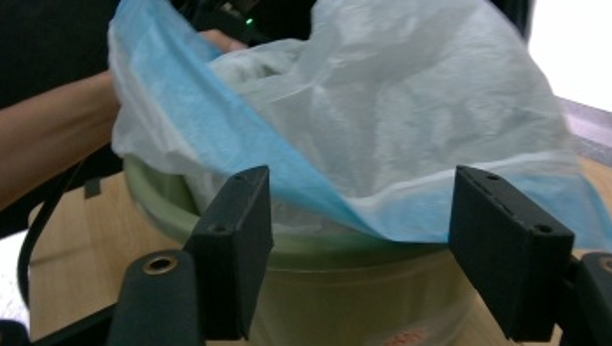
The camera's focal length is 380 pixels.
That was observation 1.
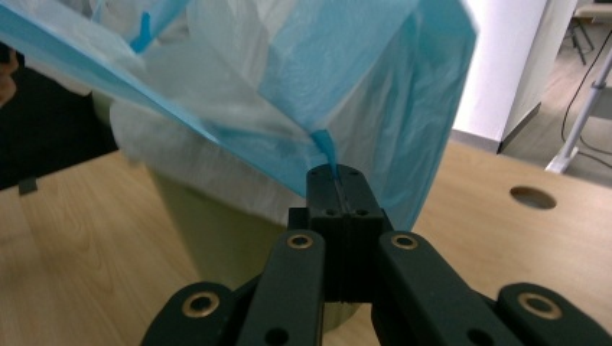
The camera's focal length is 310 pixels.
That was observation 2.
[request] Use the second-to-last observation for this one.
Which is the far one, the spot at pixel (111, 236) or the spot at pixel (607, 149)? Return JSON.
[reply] {"result": "spot at pixel (607, 149)"}
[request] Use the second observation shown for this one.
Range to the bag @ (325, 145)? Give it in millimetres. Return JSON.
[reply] {"result_mm": 130}
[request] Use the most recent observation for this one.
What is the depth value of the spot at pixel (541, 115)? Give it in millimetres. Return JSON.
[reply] {"result_mm": 2075}
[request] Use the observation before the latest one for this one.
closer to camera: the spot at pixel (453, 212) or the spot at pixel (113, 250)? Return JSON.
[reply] {"result": "spot at pixel (453, 212)"}
